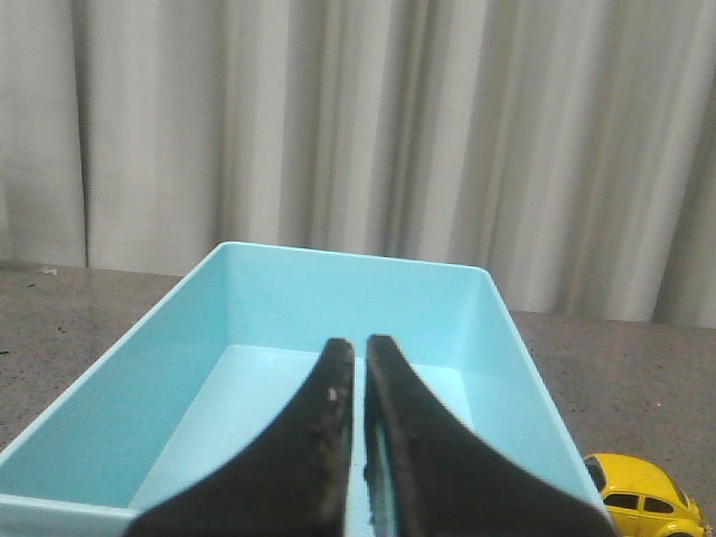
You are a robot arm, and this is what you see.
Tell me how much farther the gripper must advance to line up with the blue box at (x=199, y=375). I'd say 272mm.
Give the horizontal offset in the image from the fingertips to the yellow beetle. I'd say 175mm right.
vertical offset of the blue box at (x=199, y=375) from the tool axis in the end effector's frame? You'd move 172mm down.
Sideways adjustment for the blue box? 119mm left, roughly.
